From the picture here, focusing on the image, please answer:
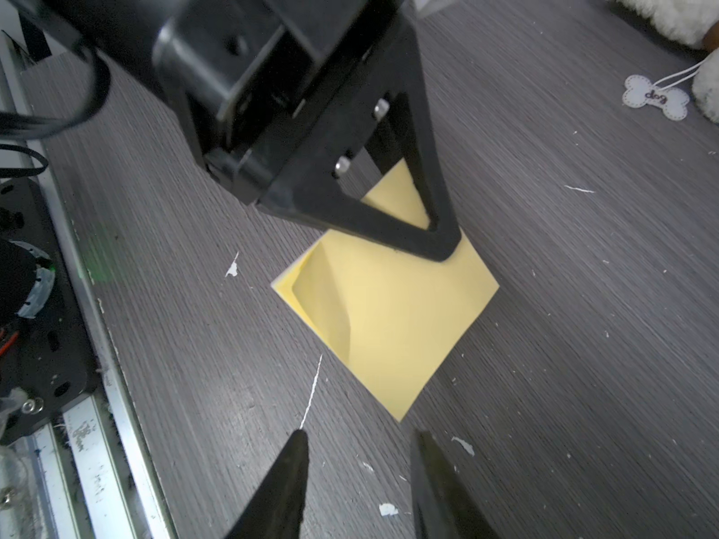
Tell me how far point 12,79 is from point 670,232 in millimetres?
626

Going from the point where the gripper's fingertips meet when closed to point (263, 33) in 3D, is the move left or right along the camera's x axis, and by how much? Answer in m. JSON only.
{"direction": "left", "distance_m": 0.020}

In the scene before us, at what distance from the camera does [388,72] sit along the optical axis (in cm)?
9.0

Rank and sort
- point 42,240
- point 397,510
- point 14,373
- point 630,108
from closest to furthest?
point 397,510 → point 14,373 → point 42,240 → point 630,108

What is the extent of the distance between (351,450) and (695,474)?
21.1 centimetres

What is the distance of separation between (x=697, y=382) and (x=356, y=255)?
9.94 inches

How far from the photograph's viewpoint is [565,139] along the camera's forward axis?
26.5cm

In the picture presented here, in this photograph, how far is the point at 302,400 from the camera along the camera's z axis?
0.21m

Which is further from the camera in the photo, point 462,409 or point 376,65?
point 462,409

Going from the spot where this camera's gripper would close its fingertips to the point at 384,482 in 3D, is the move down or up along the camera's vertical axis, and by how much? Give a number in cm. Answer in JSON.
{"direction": "down", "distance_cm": 7.3}

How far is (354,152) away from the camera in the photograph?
9.3 cm

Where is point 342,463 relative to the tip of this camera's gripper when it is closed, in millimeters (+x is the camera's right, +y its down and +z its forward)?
(-13, 64, 98)

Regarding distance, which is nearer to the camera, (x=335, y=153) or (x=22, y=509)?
(x=335, y=153)

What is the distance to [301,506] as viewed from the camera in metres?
0.09

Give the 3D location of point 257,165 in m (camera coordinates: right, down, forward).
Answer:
(-0.026, -0.025, 0.078)

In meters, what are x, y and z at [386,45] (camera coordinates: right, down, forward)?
(0.008, -0.060, 0.087)

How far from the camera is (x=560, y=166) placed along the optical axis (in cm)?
25.6

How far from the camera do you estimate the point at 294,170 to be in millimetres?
83

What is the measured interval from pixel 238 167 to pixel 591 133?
1.029 feet

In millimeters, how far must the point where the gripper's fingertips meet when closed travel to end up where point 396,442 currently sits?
115

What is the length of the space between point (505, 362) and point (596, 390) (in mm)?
60

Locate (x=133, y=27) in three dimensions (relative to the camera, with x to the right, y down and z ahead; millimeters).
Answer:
(-52, -52, 71)

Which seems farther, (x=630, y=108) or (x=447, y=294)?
(x=630, y=108)

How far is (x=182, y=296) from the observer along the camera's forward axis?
23.5 cm

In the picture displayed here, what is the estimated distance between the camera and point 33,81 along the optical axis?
321 mm

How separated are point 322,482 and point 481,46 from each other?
386 mm

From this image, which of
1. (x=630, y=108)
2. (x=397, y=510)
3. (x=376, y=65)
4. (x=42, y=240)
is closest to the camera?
(x=376, y=65)
